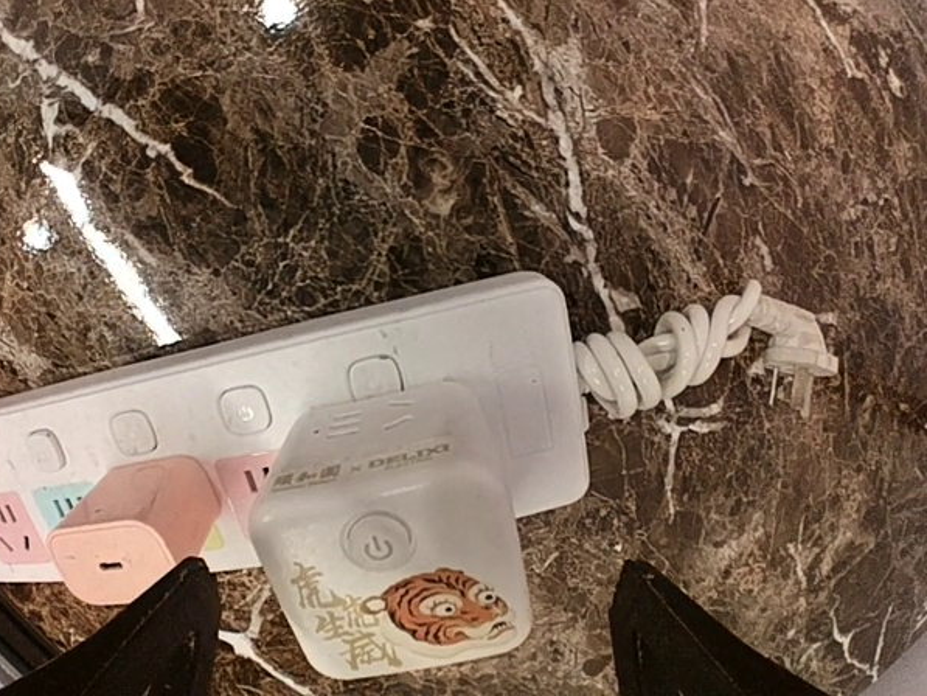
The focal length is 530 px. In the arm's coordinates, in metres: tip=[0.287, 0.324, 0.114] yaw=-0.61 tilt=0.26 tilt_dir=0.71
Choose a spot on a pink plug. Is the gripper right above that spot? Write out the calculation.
Pink plug: pixel (132, 528)
Spot straight below the gripper: (414, 564)
Offset right in the picture ≈ -0.073 m
Offset up in the picture ≈ -0.006 m, after correcting for the viewing angle (in raw pixels, the point is above the landing spot)
Picture right, in the arm's axes = (cos(yaw), sin(yaw)) = (cos(-0.61), sin(-0.61)) = (0.820, -0.573)
Picture up, in the arm's axes = (-sin(yaw), cos(yaw)) = (0.573, 0.820)
Move = offset right × picture right + offset up × picture up = -0.073 × (0.820, -0.573) + (-0.006) × (0.573, 0.820) = (-0.063, 0.037) m
New position = tip + move = (0.287, 0.324) + (-0.063, 0.037) = (0.224, 0.361) m
Distance to move = √((-0.063)² + 0.037²) = 0.073 m
Lined up (within 0.02 m)? 0.073 ≥ 0.02, so no
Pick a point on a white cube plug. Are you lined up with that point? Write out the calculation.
White cube plug: pixel (392, 549)
Spot straight below the gripper: (414, 564)
Offset right in the picture ≈ -0.004 m
Offset up in the picture ≈ 0.004 m
Picture right, in the arm's axes = (cos(yaw), sin(yaw)) = (cos(-0.61), sin(-0.61)) = (0.820, -0.573)
Picture up, in the arm's axes = (-sin(yaw), cos(yaw)) = (0.573, 0.820)
Move = offset right × picture right + offset up × picture up = -0.004 × (0.820, -0.573) + 0.004 × (0.573, 0.820) = (-0.001, 0.006) m
New position = tip + move = (0.287, 0.324) + (-0.001, 0.006) = (0.286, 0.330) m
Distance to move = √((-0.001)² + 0.006²) = 0.006 m
Lined up (within 0.02 m)? 0.006 < 0.02, so yes
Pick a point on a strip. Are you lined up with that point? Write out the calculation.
Strip: pixel (120, 401)
Spot straight below the gripper: (414, 564)
Offset right in the picture ≈ -0.093 m
Offset up in the picture ≈ 0.016 m
Picture right, in the arm's axes = (cos(yaw), sin(yaw)) = (cos(-0.61), sin(-0.61)) = (0.820, -0.573)
Picture up, in the arm's axes = (-sin(yaw), cos(yaw)) = (0.573, 0.820)
Move = offset right × picture right + offset up × picture up = -0.093 × (0.820, -0.573) + 0.016 × (0.573, 0.820) = (-0.067, 0.066) m
New position = tip + move = (0.287, 0.324) + (-0.067, 0.066) = (0.220, 0.390) m
Distance to move = √((-0.067)² + 0.066²) = 0.094 m
Lined up (within 0.02 m)? 0.094 ≥ 0.02, so no
